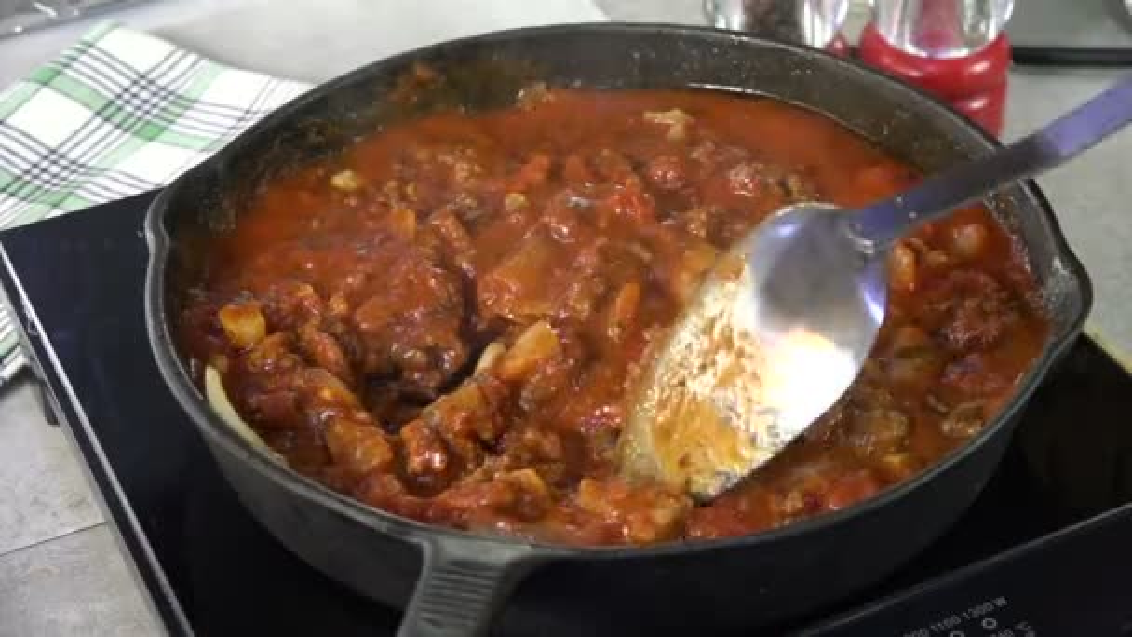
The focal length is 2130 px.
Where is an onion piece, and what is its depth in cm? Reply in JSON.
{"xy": [233, 416], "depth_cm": 65.6}
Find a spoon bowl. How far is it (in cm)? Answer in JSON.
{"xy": [756, 352], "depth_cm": 66.1}
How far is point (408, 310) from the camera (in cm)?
72.1
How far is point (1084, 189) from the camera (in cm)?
87.4
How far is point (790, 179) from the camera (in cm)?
77.2
